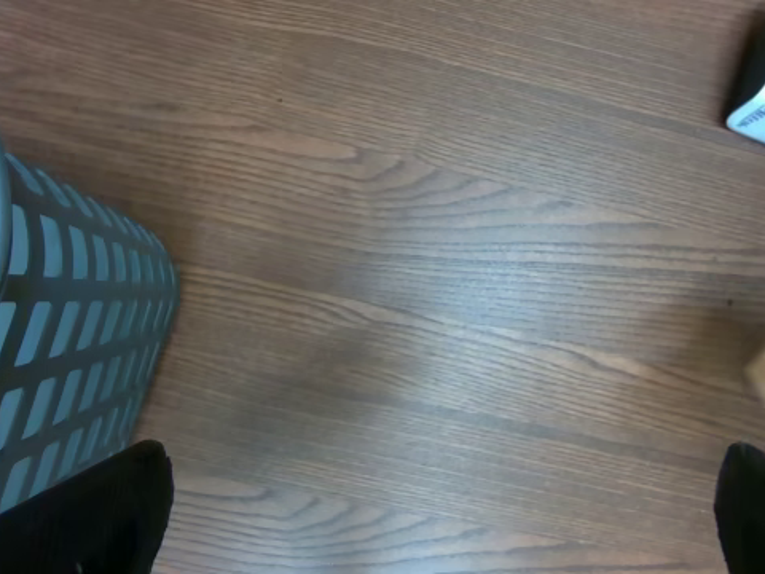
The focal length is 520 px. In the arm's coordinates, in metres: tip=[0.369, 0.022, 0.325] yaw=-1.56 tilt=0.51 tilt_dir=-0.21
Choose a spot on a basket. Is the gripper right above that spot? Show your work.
Basket: pixel (21, 319)
Spot straight below the gripper: (387, 345)
Offset right in the picture ≈ -0.145 m
Offset up in the picture ≈ 0.025 m
Picture right, in the arm's axes = (cos(yaw), sin(yaw)) = (cos(-1.56), sin(-1.56)) = (0.011, -1.000)
Picture up, in the arm's axes = (-sin(yaw), cos(yaw)) = (1.000, 0.011)
Move = offset right * picture right + offset up * picture up = -0.145 * (0.011, -1.000) + 0.025 * (1.000, 0.011) = (0.023, 0.145) m
Goal = tip + move = (0.369, 0.022) + (0.023, 0.145) = (0.392, 0.167) m
Distance to move = sqrt(0.023^2 + 0.145^2) = 0.147 m
Lined up (within 0.02 m)? 0.147 >= 0.02, so no
